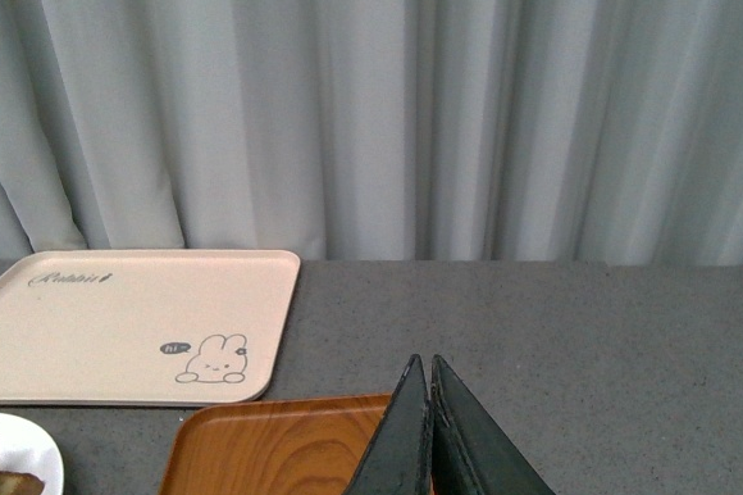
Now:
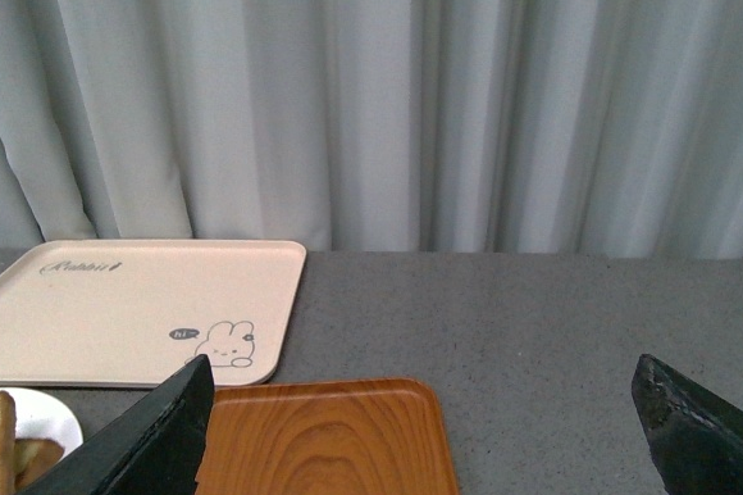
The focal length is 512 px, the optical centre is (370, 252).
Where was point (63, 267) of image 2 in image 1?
[52, 279]
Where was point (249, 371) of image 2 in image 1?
[241, 387]
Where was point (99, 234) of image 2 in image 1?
[89, 244]
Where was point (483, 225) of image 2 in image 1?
[480, 232]
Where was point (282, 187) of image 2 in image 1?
[275, 196]
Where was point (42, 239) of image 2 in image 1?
[31, 250]
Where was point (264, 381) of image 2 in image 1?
[257, 397]
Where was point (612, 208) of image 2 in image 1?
[611, 214]
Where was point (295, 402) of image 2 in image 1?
[288, 419]
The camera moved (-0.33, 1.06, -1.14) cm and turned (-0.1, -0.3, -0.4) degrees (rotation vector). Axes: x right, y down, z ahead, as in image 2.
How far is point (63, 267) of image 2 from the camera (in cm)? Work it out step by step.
Match in image 1: (52, 279)
Lens distortion: small
Without the rotation = (52, 279) rotated by (0.1, 0.3, 0.4) degrees = (56, 276)
Shift in y = 276 - 267 = 9 px, too small to triangulate
Estimated depth ≈ 67.5 cm
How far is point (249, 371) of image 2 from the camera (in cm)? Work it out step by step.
Match in image 1: (241, 387)
Lens distortion: small
Without the rotation = (241, 387) rotated by (0.1, 0.3, 0.4) degrees = (243, 385)
Shift in y = 385 - 371 = 14 px
Pixels from centre = 385 - 252 = 133 px
Depth = (focal length * move down - pixels from centre * move ahead) / shift = (512 * 1.06 - 133 * (-1.14)) / 14 = (542.72 - (-151.62)) / 14 = 694.34 / 14 = 49.6 cm
